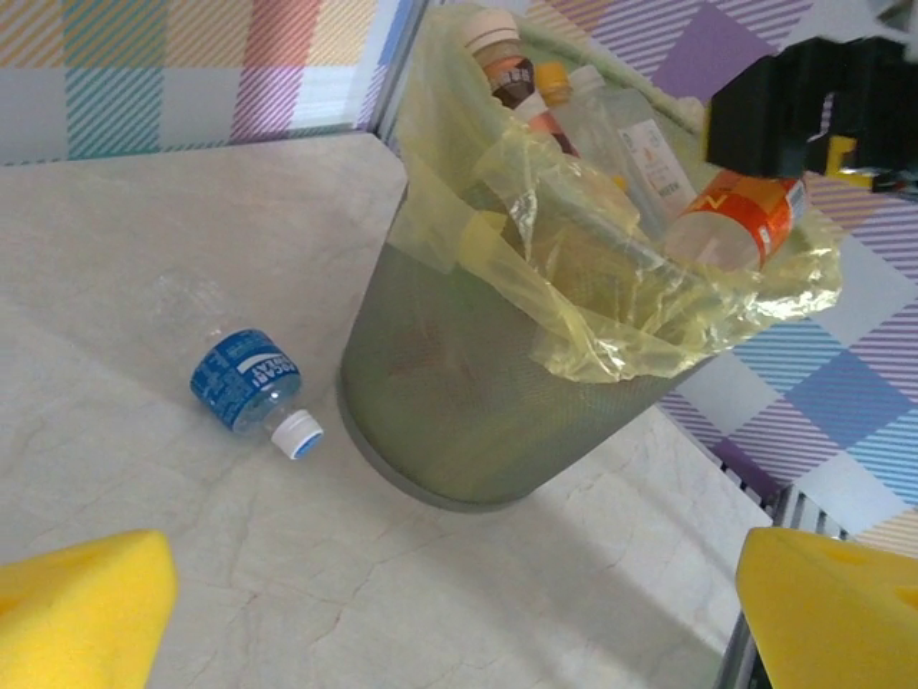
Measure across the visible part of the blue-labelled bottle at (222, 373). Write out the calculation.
Physical size: about 6.2 cm
Endpoints: (198, 398), (264, 334)
Size in pixels = sqrt((264 - 198)^2 + (398 - 334)^2) = 92 px
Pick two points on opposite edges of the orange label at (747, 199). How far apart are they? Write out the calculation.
Physical size: about 5.2 cm
Endpoints: (715, 178), (790, 228)
Size in pixels = sqrt((790 - 715)^2 + (228 - 178)^2) = 90 px
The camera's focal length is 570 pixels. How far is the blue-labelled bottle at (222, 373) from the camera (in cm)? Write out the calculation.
Distance = focal length * physical size / size in pixels = 570 * 6.2 / 92 = 38.4 cm
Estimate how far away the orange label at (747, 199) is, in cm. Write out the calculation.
Distance = focal length * physical size / size in pixels = 570 * 5.2 / 90 = 32.9 cm
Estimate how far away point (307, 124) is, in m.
0.733
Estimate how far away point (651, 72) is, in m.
0.615
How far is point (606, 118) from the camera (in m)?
0.381
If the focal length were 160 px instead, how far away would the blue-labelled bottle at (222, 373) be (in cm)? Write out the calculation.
Distance = focal length * physical size / size in pixels = 160 * 6.2 / 92 = 10.8 cm
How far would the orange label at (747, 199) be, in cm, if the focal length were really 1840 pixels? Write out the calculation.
Distance = focal length * physical size / size in pixels = 1840 * 5.2 / 90 = 106.3 cm
